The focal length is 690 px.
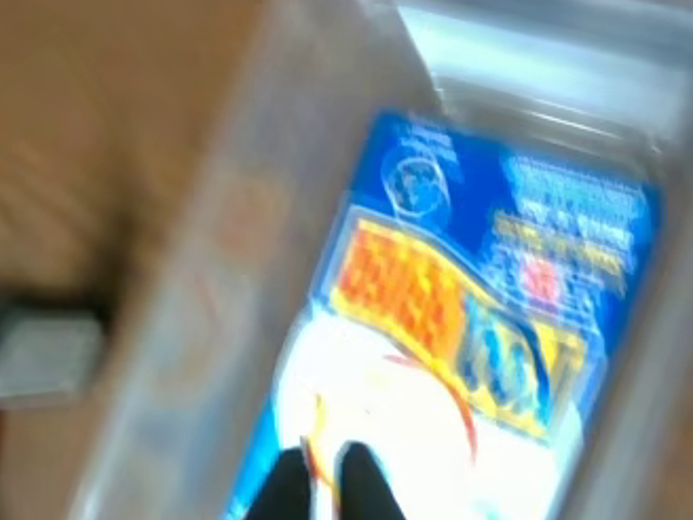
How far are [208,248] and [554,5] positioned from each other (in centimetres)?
18.3

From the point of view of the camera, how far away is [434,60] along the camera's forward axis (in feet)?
0.80

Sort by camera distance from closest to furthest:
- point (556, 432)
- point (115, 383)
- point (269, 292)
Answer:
point (556, 432), point (269, 292), point (115, 383)

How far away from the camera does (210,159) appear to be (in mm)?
312

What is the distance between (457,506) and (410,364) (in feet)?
0.14

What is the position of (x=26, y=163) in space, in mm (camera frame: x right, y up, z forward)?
(-167, 50, 351)

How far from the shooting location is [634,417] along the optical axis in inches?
9.50

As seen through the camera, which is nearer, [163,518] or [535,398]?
[535,398]

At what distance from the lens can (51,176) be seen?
1.127 feet

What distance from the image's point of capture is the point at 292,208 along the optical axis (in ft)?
0.97

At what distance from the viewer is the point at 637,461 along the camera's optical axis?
240 millimetres

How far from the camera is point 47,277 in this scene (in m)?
0.34

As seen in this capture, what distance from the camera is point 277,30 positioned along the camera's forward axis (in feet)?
1.00

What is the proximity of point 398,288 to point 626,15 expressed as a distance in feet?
0.33

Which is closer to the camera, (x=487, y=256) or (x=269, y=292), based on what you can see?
(x=487, y=256)

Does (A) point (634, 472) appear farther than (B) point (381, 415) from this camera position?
Yes

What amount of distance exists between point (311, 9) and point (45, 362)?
19.1 centimetres

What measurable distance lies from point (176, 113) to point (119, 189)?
0.153 feet

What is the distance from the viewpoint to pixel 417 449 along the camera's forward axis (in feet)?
0.69

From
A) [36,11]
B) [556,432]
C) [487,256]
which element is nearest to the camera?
[556,432]

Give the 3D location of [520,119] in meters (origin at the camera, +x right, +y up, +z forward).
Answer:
(0.065, 0.053, 0.259)

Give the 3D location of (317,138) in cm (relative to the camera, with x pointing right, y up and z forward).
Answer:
(-1.2, 5.2, 29.4)

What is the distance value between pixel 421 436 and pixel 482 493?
24 mm
